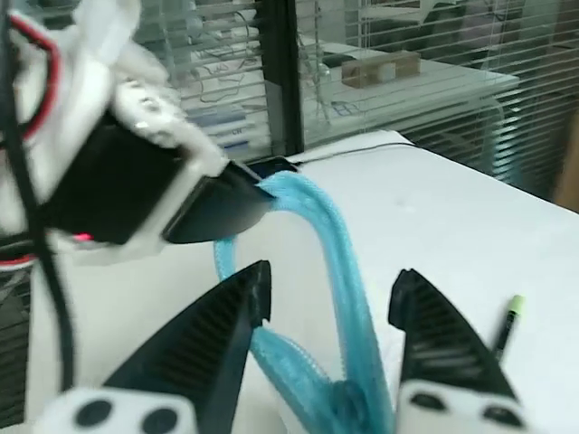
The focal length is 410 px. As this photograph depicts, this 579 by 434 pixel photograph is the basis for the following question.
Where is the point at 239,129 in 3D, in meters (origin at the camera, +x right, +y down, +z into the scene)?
(-0.087, -0.155, 0.768)

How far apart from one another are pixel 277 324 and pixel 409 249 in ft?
0.51

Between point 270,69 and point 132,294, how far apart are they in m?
0.50

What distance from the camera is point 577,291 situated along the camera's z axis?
1.137ft

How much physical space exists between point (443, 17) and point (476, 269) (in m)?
0.67

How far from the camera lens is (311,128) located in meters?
0.80

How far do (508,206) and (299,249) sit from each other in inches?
9.09

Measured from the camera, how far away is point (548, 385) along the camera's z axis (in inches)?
11.35

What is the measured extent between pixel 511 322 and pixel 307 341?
0.17m

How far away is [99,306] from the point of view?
394mm

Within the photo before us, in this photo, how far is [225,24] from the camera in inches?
26.48

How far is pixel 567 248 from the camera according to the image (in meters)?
0.39

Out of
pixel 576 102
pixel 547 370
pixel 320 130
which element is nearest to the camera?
pixel 547 370

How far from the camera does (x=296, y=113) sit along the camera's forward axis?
763mm

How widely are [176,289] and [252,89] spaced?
46.9 centimetres

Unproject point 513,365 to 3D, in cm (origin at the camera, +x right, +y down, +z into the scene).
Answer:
(16.9, 11.4, 30.3)

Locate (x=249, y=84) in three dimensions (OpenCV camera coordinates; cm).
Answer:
(-6.7, -23.5, 75.3)

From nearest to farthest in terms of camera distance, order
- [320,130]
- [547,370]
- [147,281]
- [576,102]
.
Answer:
1. [547,370]
2. [147,281]
3. [320,130]
4. [576,102]

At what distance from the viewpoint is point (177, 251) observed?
45.0 centimetres

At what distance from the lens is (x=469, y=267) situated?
1.255 feet

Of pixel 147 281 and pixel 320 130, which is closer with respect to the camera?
pixel 147 281

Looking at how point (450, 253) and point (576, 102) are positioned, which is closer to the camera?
point (450, 253)

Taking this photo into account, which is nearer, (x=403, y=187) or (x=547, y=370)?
(x=547, y=370)
